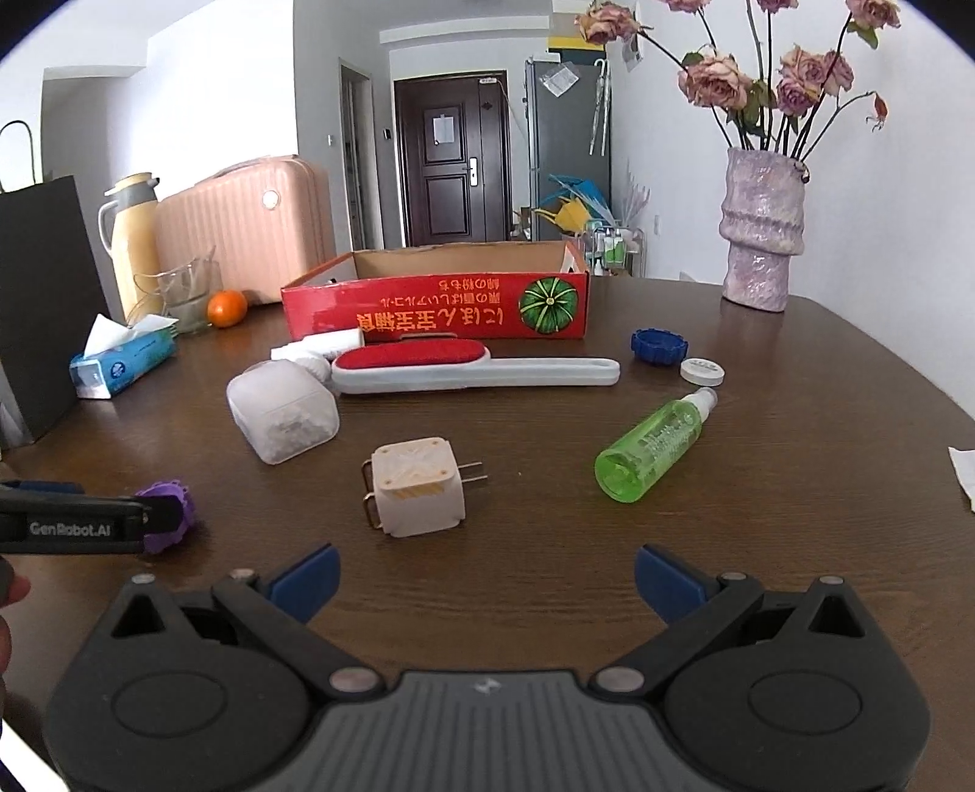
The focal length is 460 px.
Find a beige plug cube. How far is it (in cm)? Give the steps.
Pixel: (416, 488)
Edges: (369, 495), (462, 480)
Apparent size = √((462 - 369)² + (495 - 480)²) = 94 px
True size ≈ 4.5 cm
Distance = focal length × true size / apparent size = 460 × 4.5 / 94 = 22.0 cm
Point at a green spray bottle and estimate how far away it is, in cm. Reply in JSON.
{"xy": [654, 448], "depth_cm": 23.8}
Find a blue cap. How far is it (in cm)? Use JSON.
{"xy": [659, 346], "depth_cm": 37.7}
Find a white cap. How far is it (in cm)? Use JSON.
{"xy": [701, 370], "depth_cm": 36.3}
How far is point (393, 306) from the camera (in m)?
0.439
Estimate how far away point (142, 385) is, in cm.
42.9
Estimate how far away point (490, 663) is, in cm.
16.4
